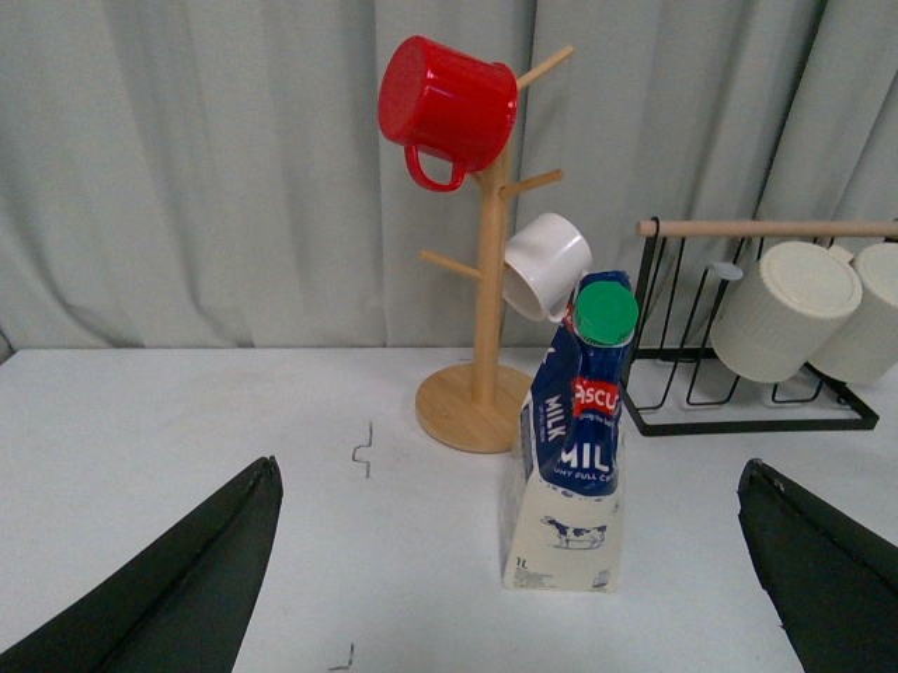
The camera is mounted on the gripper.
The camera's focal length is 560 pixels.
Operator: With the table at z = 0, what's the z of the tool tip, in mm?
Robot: 254
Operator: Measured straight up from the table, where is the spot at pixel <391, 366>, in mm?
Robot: 0
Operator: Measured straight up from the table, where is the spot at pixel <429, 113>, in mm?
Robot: 273
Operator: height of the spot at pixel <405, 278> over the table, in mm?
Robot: 99
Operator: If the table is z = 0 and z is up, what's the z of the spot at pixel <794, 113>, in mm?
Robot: 256
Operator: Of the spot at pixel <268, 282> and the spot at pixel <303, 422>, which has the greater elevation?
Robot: spot at pixel <268, 282>
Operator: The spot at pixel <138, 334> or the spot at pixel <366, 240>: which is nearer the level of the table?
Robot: spot at pixel <138, 334>
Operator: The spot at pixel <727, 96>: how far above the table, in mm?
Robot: 270
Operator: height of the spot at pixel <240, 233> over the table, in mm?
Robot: 149
